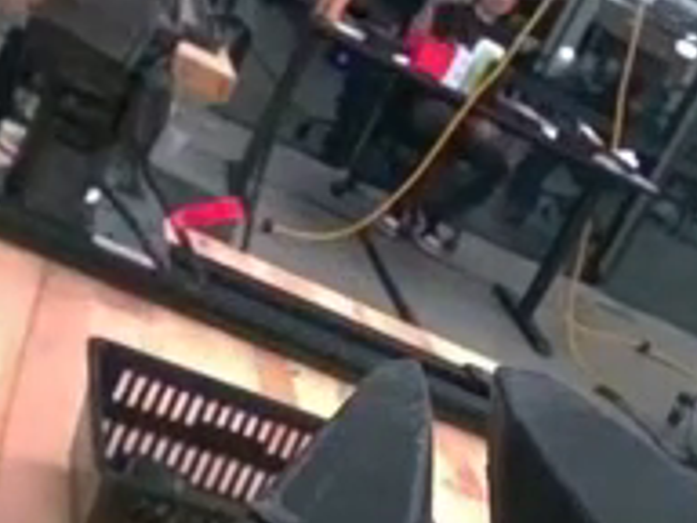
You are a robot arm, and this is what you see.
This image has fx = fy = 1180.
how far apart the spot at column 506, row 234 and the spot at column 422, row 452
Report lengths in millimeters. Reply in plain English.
Straight-line distance, the spot at column 506, row 234 to the spot at column 422, row 452: 4007 mm.

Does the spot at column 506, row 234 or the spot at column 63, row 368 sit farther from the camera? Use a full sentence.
Comparing the spot at column 506, row 234 with the spot at column 63, row 368, the object at greater depth is the spot at column 506, row 234.

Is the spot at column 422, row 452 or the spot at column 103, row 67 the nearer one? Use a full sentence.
For the spot at column 422, row 452 versus the spot at column 103, row 67, closer to the camera is the spot at column 422, row 452.

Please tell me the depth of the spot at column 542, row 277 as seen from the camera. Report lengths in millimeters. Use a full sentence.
Looking through the camera, the spot at column 542, row 277 is about 4083 mm away.

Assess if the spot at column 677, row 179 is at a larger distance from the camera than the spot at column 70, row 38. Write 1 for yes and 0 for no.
1

